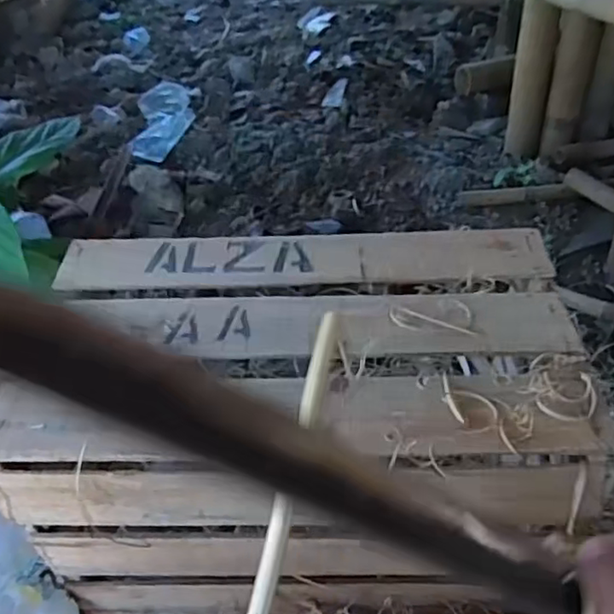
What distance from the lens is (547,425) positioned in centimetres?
53.3

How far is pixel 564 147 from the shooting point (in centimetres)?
151.9

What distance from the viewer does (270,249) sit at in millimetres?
761

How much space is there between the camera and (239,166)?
5.362 ft

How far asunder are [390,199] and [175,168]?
57.2 cm

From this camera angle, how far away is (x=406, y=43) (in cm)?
212.2

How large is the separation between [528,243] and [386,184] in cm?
82.7

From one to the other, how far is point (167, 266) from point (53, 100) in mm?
1486

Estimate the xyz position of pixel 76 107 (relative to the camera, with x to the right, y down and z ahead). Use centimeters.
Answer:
(-70.4, -60.4, 190.7)

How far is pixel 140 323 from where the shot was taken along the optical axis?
2.175ft

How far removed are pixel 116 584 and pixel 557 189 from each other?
121.4 cm

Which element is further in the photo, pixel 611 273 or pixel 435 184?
pixel 435 184

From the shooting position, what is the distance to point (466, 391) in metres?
0.565

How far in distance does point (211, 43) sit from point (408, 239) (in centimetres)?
180.9

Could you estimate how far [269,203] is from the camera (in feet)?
5.052

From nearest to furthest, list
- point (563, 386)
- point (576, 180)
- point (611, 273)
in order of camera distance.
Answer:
point (563, 386), point (611, 273), point (576, 180)

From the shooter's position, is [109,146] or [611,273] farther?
[109,146]

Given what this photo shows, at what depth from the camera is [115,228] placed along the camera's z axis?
4.879 feet

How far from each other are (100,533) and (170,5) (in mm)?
2521

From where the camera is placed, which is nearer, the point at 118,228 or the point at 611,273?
the point at 611,273

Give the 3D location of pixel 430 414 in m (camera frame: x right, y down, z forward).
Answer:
(0.113, 0.099, 0.555)

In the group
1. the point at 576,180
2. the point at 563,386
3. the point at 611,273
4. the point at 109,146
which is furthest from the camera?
the point at 109,146

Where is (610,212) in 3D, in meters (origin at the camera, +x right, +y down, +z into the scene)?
(0.636, -0.195, 1.320)
